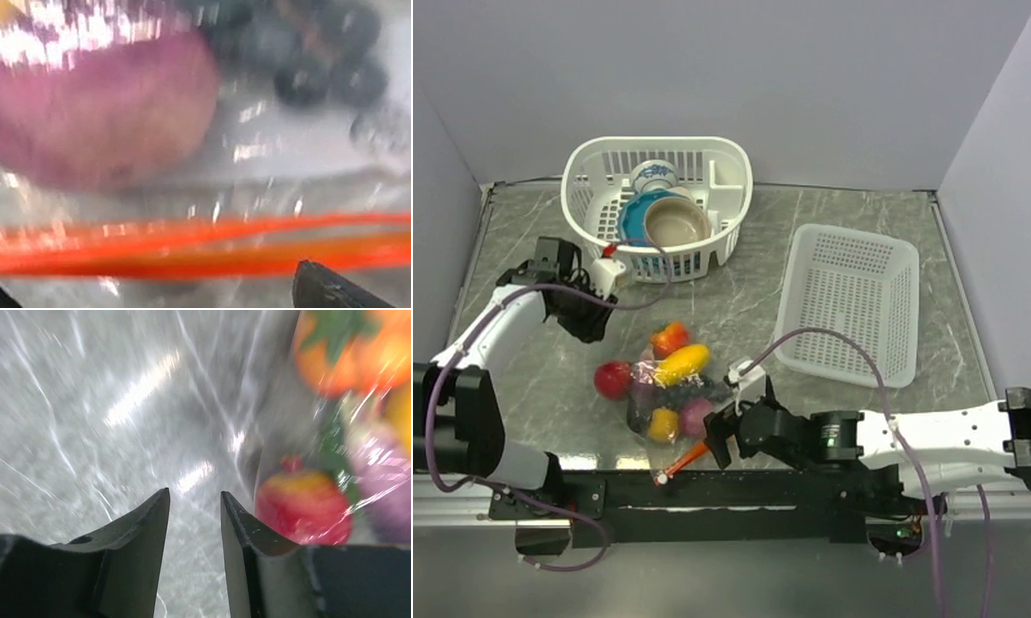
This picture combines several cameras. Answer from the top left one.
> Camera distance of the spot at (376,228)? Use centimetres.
21.7 centimetres.
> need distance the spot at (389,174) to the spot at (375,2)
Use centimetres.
6.4 centimetres.
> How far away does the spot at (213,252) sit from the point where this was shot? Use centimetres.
21.2 centimetres.
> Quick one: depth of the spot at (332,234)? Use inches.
8.6 inches.
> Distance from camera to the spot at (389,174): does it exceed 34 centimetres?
No.
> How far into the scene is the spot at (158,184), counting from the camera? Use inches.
9.0 inches.
